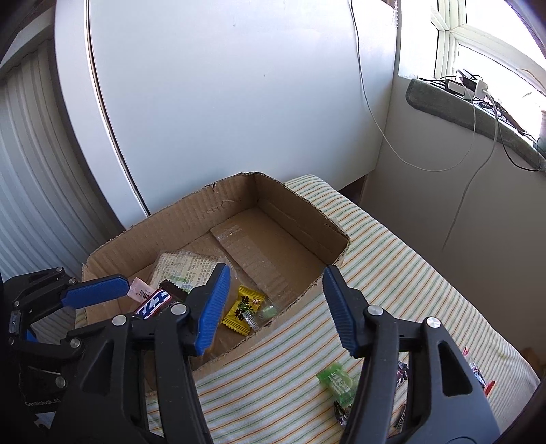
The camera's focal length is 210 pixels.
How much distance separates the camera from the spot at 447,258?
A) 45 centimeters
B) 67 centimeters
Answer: A) 45 centimeters
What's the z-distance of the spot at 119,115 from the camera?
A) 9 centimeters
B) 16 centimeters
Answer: B) 16 centimeters
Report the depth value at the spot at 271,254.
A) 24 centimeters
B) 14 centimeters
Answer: A) 24 centimeters
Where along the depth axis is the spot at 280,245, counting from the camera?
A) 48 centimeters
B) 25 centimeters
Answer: B) 25 centimeters
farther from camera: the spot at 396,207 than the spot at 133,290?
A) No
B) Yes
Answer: B) Yes
